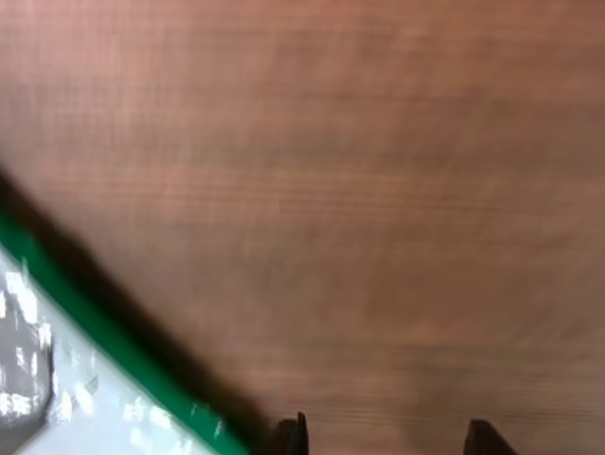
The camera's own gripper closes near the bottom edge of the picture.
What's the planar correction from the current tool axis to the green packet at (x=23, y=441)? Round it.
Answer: Go 8 cm to the left and 3 cm down.
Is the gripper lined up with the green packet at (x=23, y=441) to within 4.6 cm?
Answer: no
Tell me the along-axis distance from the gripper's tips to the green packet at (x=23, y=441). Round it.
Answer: The green packet at (x=23, y=441): 3 cm.
